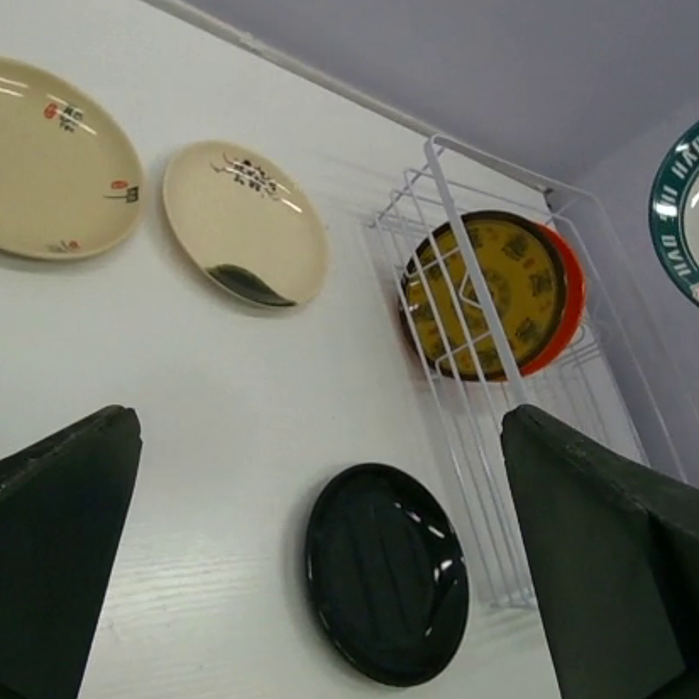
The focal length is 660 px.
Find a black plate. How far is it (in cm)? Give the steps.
Pixel: (385, 571)
Edges: (385, 466), (385, 684)
Size in pixels = 684 − 466 = 218 px
True size ≈ 14.5 cm
Depth = focal length × true size ÷ size in pixels = 660 × 14.5 ÷ 218 = 43.9 cm
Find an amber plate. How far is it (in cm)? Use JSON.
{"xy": [525, 286], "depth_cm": 55.6}
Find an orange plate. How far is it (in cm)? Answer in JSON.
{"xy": [574, 293], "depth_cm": 53.7}
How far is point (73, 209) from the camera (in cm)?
42.6
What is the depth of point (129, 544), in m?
0.359
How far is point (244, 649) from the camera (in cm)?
37.5
